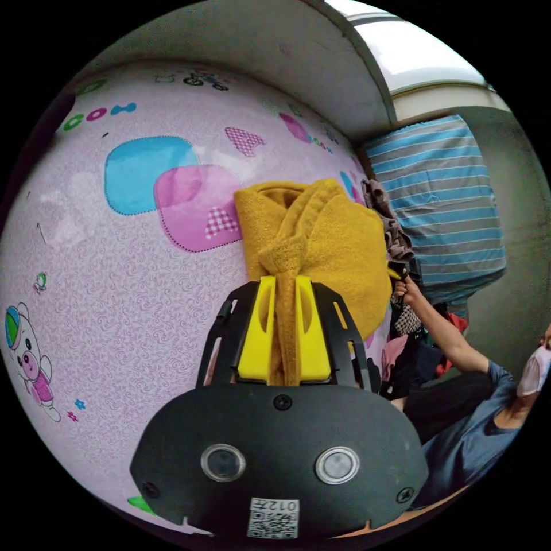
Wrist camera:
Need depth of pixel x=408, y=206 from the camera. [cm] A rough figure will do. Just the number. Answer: 91
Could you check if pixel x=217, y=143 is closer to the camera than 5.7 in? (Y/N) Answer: N
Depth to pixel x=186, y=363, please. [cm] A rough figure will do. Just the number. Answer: 17
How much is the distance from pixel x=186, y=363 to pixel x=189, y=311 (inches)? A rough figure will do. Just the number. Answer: 3
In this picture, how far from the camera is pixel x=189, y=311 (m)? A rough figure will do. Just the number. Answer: 0.18
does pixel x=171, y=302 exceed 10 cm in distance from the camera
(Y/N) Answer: Y
